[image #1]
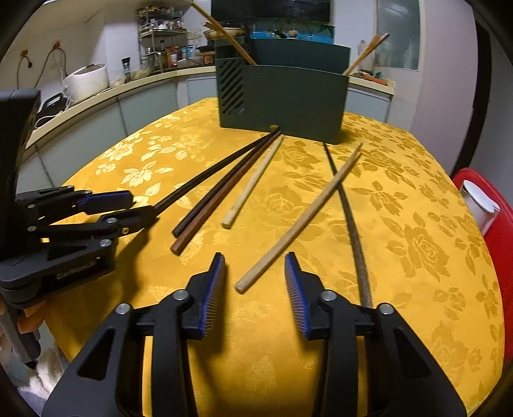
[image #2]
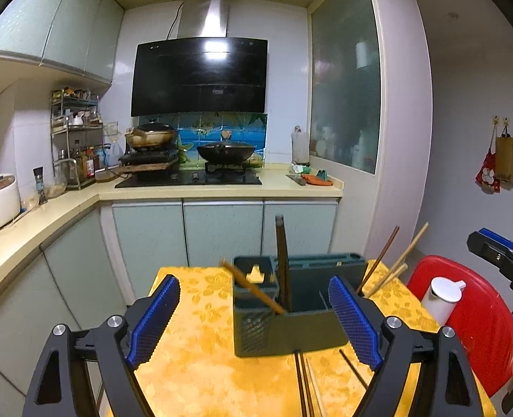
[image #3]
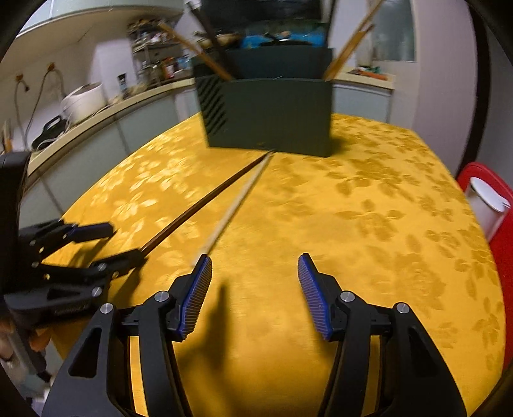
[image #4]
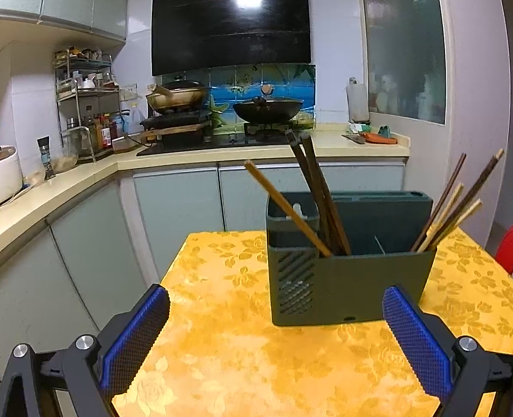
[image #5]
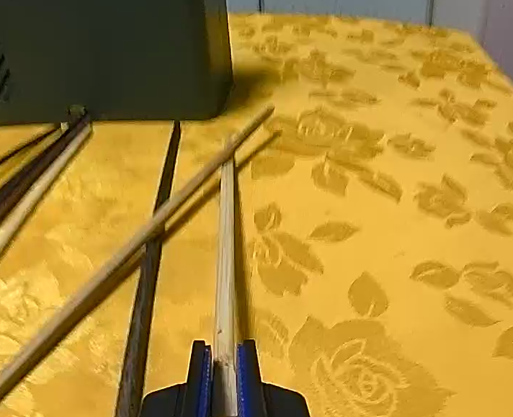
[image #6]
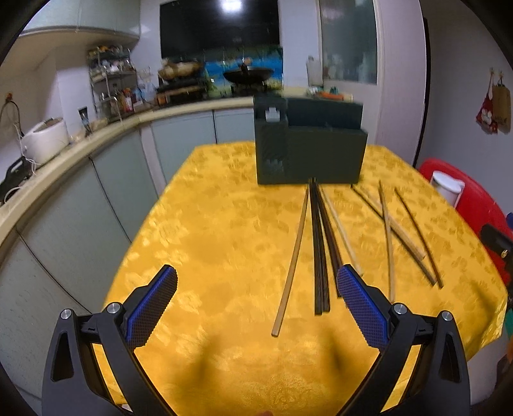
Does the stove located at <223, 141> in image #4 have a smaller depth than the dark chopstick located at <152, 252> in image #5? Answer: nope
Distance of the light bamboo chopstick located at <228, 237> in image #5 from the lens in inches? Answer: around 7.8 inches
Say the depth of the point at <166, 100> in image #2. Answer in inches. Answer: around 44.5 inches
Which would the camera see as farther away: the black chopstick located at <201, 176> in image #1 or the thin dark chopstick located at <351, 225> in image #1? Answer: the black chopstick
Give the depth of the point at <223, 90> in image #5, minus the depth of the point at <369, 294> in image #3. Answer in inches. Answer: 7.8 inches
